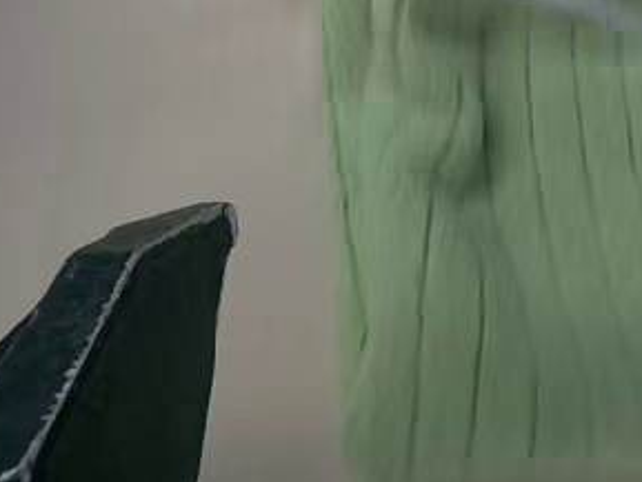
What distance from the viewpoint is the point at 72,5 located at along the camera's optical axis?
24.2cm

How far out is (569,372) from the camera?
20.4cm

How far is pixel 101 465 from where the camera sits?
0.229ft

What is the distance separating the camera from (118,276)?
0.250 ft

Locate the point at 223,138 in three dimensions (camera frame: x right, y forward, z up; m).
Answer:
(-0.024, 0.228, 0.026)

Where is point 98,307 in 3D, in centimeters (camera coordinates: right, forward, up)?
(-1.7, 7.3, -0.5)

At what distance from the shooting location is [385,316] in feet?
0.692

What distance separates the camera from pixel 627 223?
0.701ft

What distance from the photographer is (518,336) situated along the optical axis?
0.678ft

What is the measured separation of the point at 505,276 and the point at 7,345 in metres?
0.155

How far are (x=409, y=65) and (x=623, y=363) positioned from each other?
0.093 meters

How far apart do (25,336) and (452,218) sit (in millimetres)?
155

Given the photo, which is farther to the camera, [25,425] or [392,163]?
[392,163]

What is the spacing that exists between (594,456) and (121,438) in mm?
151

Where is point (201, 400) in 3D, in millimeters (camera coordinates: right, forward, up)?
(-12, 93, -16)

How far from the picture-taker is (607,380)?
20.2 centimetres

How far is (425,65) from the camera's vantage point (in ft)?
0.755

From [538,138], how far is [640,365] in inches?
2.45

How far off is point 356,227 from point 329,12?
6.3 centimetres
